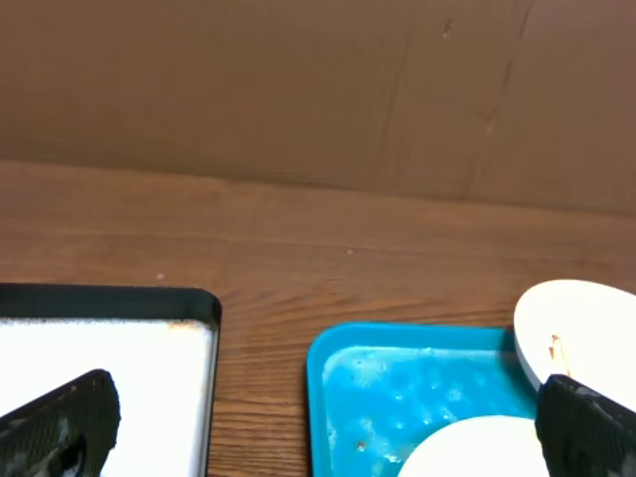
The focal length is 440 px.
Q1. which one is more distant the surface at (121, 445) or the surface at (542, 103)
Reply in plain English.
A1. The surface at (542, 103) is further away.

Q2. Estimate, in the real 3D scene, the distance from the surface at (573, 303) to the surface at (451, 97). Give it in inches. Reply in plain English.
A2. roughly 12.1 in

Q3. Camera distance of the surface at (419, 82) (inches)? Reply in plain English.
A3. Maybe 21.8 in.

